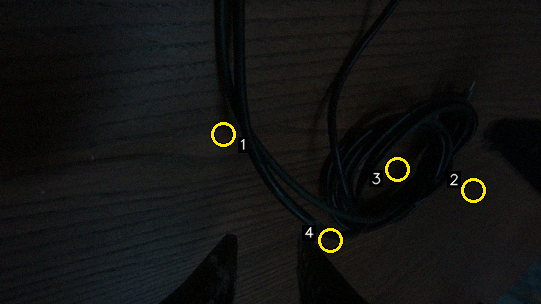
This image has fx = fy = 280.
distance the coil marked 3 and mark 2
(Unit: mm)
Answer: 178
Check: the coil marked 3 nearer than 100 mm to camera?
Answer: nope
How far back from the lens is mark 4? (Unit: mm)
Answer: 196
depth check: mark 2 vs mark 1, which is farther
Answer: mark 2
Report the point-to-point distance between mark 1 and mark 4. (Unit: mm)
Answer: 118
